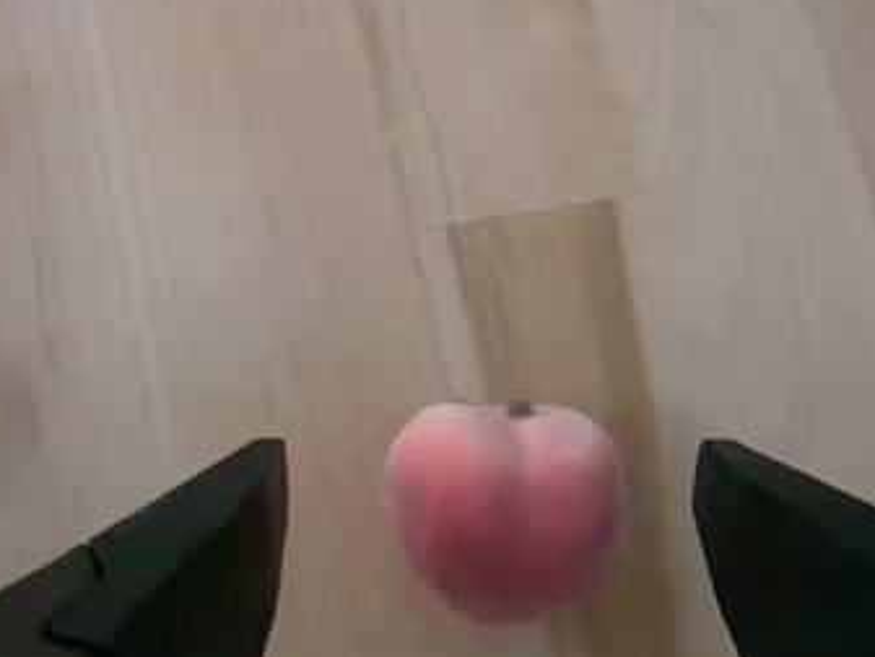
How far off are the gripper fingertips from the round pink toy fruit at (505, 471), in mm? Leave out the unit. 5
